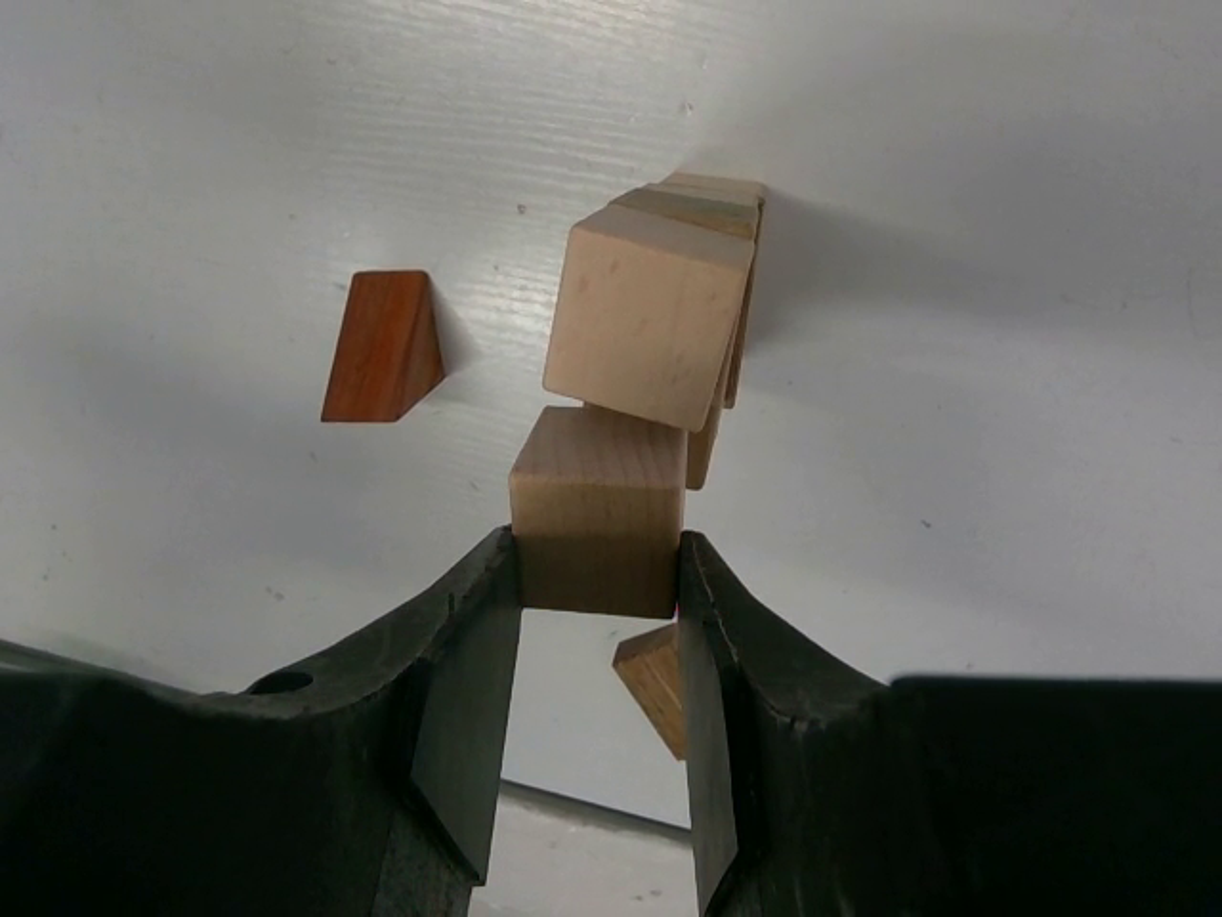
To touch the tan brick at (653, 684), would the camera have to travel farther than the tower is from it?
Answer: yes
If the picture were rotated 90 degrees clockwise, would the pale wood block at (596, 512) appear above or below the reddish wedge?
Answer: below
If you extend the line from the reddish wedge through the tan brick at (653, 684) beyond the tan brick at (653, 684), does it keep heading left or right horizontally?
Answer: right
